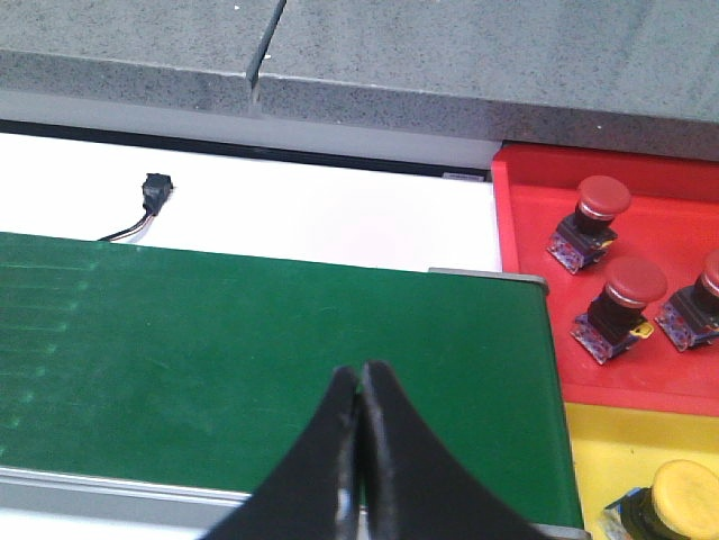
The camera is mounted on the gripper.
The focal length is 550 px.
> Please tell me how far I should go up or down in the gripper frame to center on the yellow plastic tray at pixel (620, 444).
About 170 mm down.
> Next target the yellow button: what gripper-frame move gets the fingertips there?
Approximately 157 mm right, 130 mm down and 118 mm forward.
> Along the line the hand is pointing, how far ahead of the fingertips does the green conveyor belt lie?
Still 170 mm.
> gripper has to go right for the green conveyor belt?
no
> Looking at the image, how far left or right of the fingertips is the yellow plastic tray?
Something like 167 mm right.
